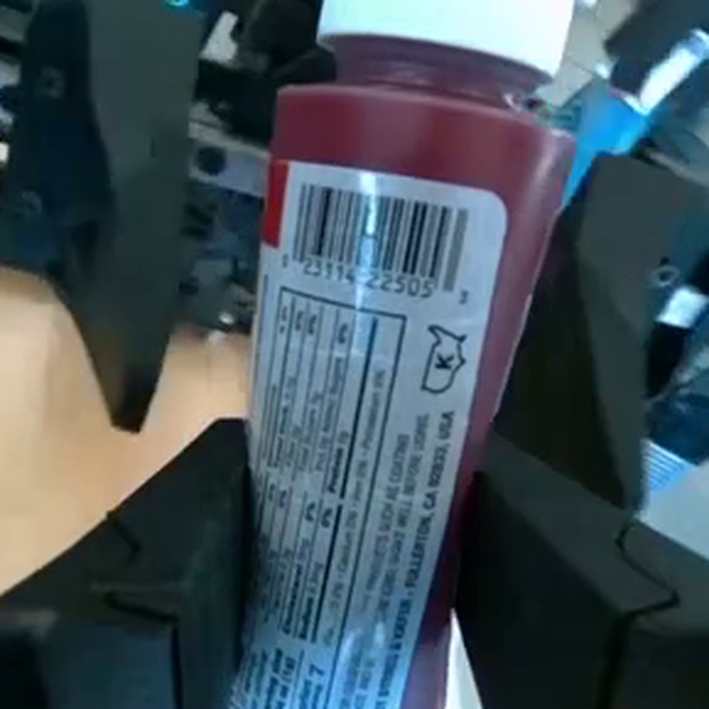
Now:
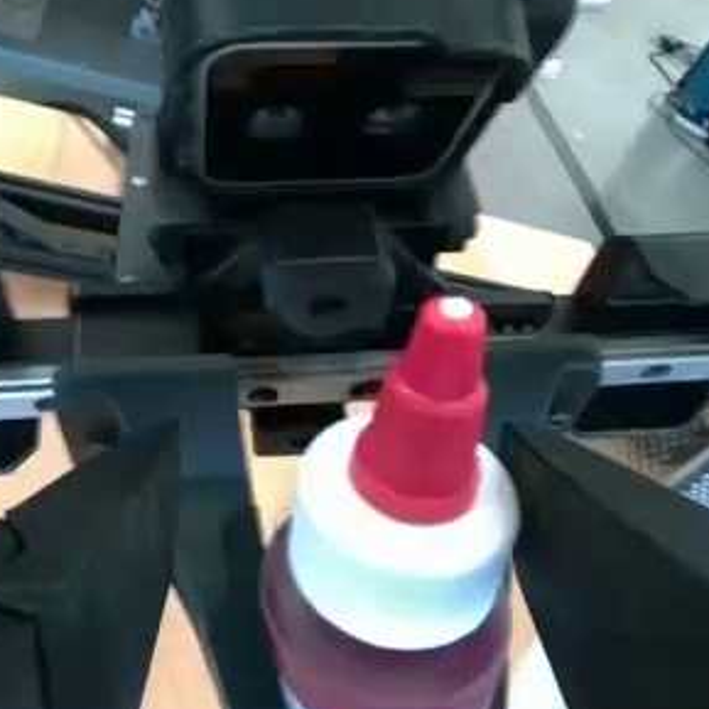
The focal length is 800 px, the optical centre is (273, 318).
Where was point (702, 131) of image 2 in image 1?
hidden
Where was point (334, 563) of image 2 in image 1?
moved
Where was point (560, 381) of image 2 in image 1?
moved
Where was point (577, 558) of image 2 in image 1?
on the gripper
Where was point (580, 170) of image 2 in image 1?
hidden
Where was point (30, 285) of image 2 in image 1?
out of view
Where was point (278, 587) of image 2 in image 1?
moved
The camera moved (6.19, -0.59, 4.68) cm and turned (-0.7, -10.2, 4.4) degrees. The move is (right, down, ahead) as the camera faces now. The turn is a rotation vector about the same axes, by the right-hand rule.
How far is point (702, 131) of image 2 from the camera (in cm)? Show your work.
Match in image 1: hidden, so can't triangulate
Depth ≈ 352.4 cm
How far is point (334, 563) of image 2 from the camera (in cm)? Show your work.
Match in image 1: it moved, so can't triangulate
Depth ≈ 9.2 cm
